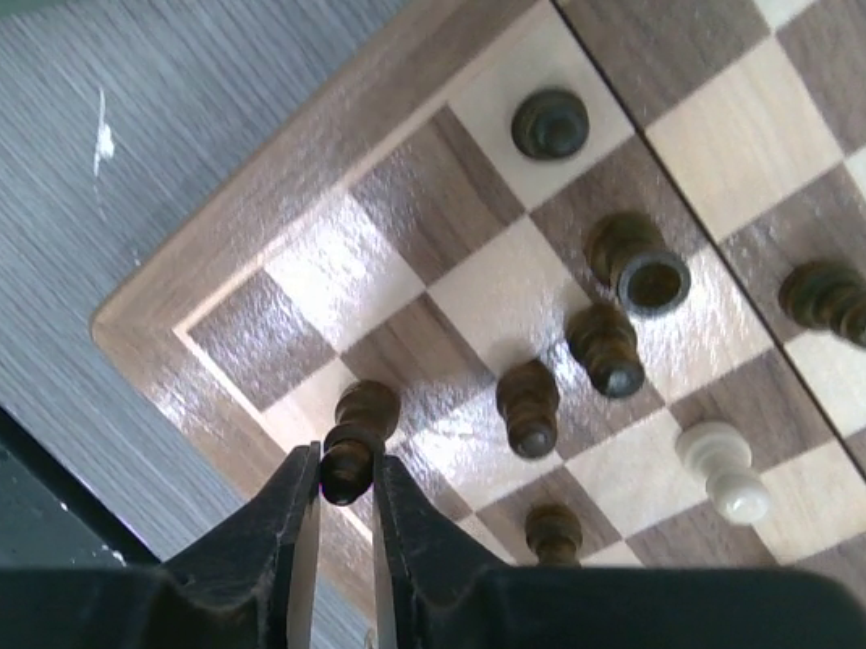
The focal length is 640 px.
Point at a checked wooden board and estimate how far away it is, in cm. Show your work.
Pixel: (389, 243)
Edge pixels: (107, 302), (776, 302)
Apparent size = 776 - 107 = 669 px
Physical size ~ 16.8 cm
Distance from the camera = focal length * physical size / apparent size = 640 * 16.8 / 669 = 16.1 cm
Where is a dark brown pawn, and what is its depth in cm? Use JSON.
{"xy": [601, 332], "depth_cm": 14.3}
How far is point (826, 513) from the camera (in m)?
0.164
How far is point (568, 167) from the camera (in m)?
0.140
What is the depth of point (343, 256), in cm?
15.8
